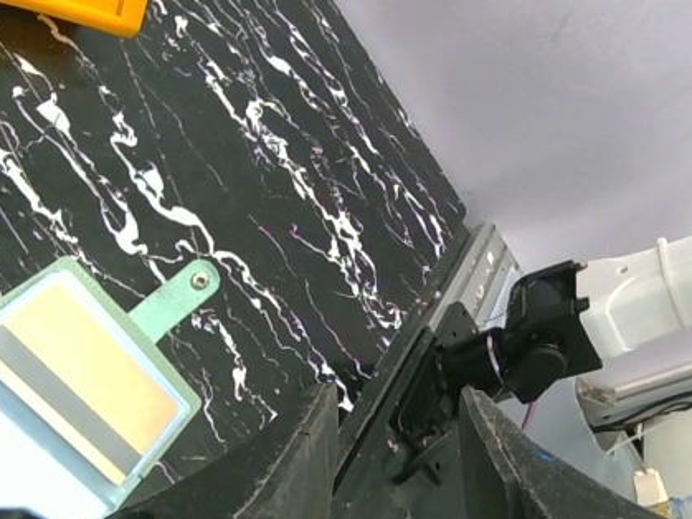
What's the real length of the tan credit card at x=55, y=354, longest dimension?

8.6 cm

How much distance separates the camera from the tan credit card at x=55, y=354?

28.9 cm

